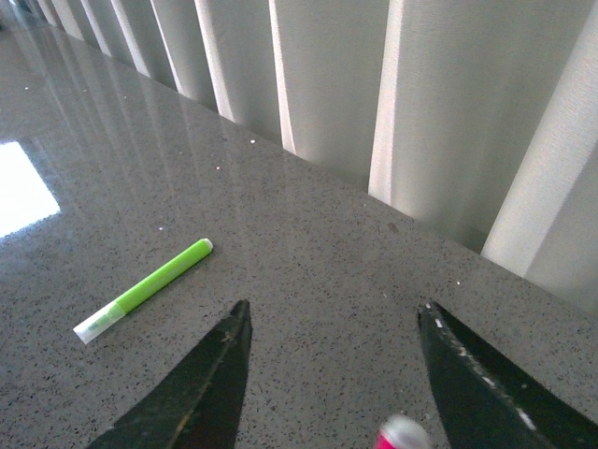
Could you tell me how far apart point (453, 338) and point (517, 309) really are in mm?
269 mm

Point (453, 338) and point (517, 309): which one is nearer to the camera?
Point (453, 338)

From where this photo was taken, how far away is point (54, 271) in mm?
364 mm

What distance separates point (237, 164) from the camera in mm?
483 mm

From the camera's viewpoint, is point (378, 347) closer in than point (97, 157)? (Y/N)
Y

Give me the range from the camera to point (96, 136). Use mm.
571 mm

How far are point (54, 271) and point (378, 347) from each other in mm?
317 mm

